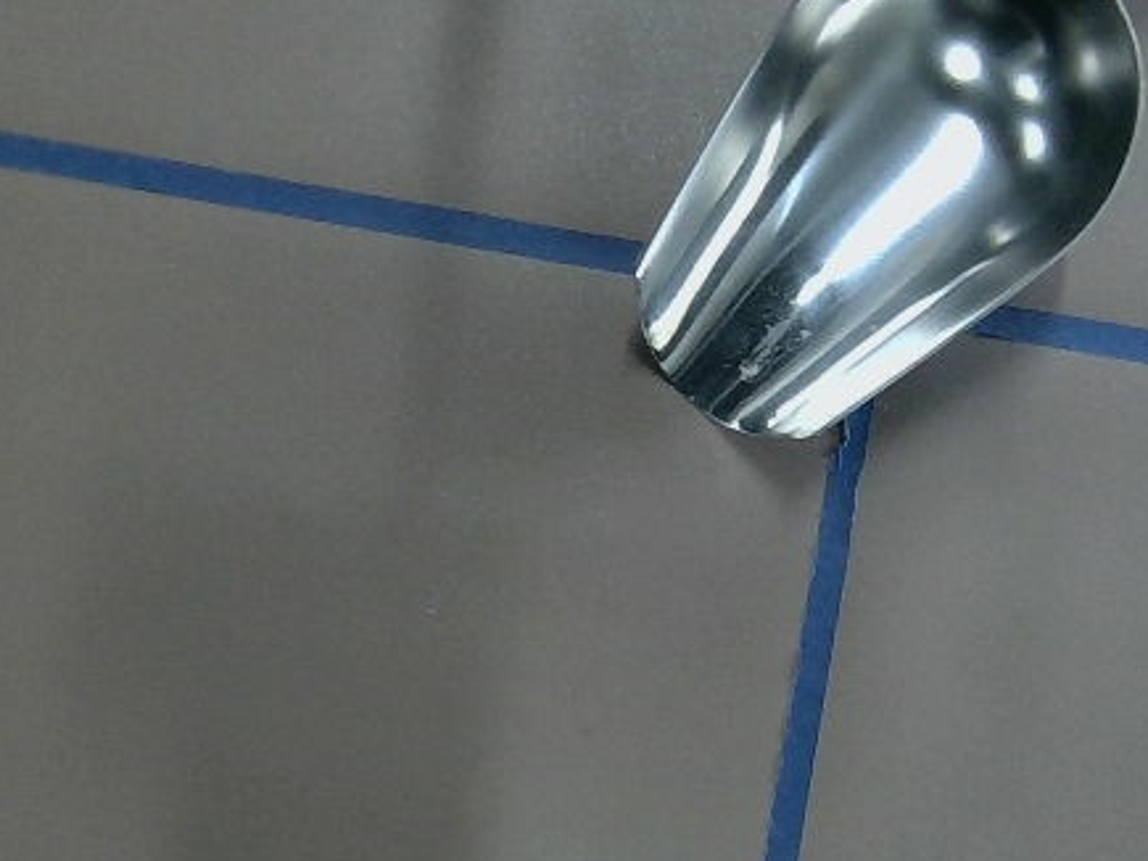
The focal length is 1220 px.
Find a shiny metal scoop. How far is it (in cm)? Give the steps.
Position in the image: (924, 138)
Edge pixels: (755, 70), (1053, 256)
Apparent size = sqrt((1053 - 755)**2 + (256 - 70)**2) = 351 px
Physical size ~ 9.5 cm
Depth = focal length * physical size / apparent size = 1220 * 9.5 / 351 = 33.0 cm
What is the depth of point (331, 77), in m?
0.357
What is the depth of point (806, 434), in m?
0.349
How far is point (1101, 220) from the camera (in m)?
0.364
